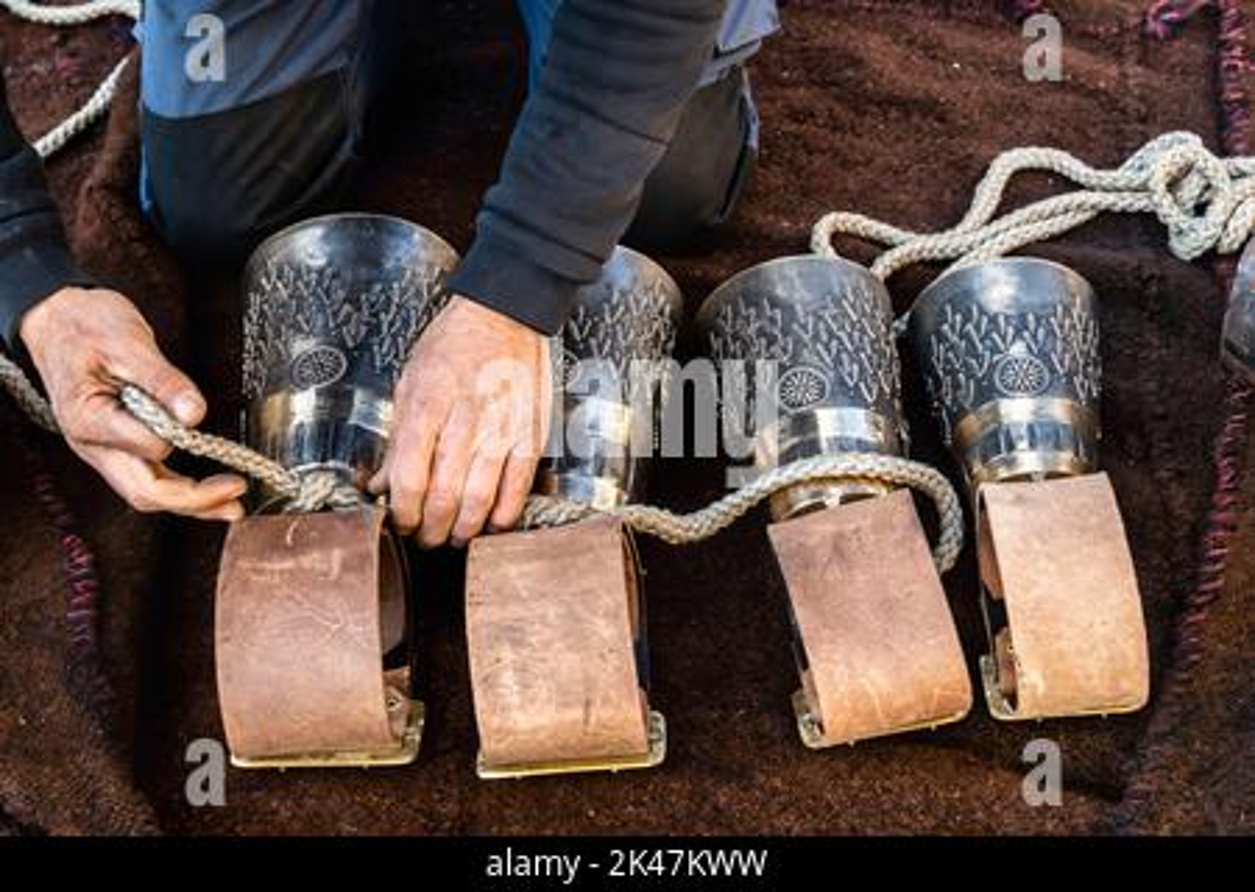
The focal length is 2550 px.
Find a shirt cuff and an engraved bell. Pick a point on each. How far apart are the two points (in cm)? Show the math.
Shirt cuff: at (514, 285), depth: about 186.6 cm
Engraved bell: at (336, 338), depth: about 196.9 cm
Difference across the image: about 14.7 cm
Depth difference = 196.9 - 186.6 = 10.3 cm
Total distance = sqrt(difference across the image^2 + depth difference^2) = sqrt(14.7^2 + 10.3^2) = 17.9 cm
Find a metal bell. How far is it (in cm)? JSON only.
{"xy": [584, 567], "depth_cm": 183.5}
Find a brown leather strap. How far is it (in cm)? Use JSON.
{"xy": [308, 636], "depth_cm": 181.0}
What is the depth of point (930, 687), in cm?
182.6
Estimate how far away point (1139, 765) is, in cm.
190.7
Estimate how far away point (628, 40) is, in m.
1.840
